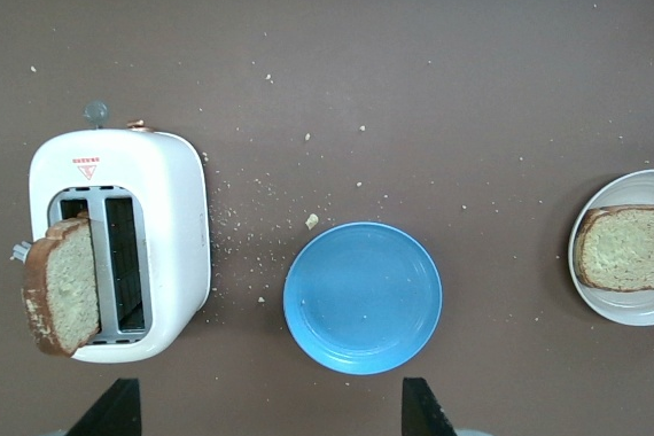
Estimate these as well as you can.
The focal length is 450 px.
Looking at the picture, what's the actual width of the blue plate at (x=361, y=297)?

0.200 m.

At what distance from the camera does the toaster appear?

0.431 m.

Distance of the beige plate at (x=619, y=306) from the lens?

0.567 m.

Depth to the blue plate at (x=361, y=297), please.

0.573 m.

